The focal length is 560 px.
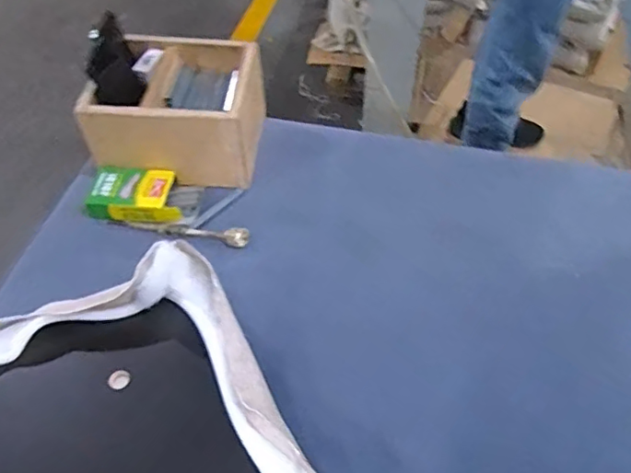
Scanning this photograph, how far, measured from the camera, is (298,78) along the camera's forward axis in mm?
2295

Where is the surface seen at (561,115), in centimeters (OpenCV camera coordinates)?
(72.6, -35.8, 163.4)

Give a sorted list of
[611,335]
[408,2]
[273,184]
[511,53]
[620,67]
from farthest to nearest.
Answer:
[620,67], [408,2], [511,53], [273,184], [611,335]

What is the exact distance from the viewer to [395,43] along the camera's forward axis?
131.8 cm

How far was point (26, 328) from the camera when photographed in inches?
24.03

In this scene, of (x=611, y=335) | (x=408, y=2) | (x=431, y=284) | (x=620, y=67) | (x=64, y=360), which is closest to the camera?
(x=64, y=360)

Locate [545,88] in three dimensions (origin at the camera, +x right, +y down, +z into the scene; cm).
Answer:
(70.2, -45.1, 169.1)

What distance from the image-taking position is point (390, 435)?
0.643m

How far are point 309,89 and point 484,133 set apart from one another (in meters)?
1.179

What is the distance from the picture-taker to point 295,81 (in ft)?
7.539

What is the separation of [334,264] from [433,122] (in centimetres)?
102.2

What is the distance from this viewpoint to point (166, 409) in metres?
0.596

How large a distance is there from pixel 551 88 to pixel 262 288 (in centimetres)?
134.1

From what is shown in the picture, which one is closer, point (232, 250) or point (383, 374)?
point (383, 374)

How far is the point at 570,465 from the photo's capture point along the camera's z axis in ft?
1.946

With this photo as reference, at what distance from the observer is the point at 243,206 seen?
2.726 feet

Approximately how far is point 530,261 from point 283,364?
37.1cm

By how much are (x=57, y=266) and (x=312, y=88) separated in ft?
5.496

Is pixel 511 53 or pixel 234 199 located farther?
pixel 511 53

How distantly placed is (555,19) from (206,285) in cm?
87.9

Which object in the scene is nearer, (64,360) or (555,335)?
(64,360)

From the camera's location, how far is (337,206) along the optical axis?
2.746 ft

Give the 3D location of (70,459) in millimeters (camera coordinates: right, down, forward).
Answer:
(-241, 220, 566)
